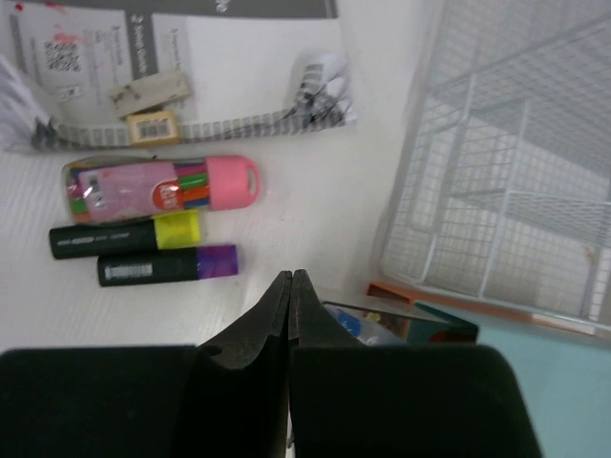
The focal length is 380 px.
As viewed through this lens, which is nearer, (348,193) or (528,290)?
(348,193)

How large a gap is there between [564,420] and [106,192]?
0.35 metres

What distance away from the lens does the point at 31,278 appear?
0.903 feet

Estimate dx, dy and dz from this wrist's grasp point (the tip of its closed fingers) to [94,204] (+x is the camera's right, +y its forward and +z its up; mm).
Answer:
(-136, 99, 37)

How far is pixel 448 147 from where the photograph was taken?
1.271 ft

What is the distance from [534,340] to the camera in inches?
9.48

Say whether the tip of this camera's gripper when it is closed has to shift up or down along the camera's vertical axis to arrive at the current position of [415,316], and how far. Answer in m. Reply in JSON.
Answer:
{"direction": "down", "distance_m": 0.042}

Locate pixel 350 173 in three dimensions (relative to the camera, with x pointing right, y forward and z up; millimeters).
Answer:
(41, 354, 55)

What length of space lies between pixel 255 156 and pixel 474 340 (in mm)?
218

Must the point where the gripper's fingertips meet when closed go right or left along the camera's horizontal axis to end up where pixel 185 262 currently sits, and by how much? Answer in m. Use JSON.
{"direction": "left", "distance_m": 0.091}

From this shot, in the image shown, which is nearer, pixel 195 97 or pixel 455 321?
pixel 455 321

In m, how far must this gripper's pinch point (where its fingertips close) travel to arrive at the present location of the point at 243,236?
0.18

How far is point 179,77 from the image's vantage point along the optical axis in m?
0.28

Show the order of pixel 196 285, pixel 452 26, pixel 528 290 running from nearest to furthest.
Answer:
pixel 196 285
pixel 452 26
pixel 528 290

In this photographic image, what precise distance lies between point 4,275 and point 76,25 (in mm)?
186

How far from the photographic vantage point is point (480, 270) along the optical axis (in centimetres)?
41.2

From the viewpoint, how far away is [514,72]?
292 millimetres

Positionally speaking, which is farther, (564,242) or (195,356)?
(564,242)

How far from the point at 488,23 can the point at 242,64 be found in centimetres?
27.5

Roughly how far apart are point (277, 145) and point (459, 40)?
0.743 ft

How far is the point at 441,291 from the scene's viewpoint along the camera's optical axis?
0.31 meters

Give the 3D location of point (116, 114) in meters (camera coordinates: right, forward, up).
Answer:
(-0.134, 0.263, 0.083)

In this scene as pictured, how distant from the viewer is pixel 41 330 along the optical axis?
0.28 metres

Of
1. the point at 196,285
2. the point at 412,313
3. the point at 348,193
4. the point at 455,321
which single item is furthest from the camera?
the point at 348,193

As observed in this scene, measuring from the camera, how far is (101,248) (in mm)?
278

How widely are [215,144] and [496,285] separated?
33.6 cm

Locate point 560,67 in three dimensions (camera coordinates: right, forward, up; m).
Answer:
(0.182, 0.268, 0.118)
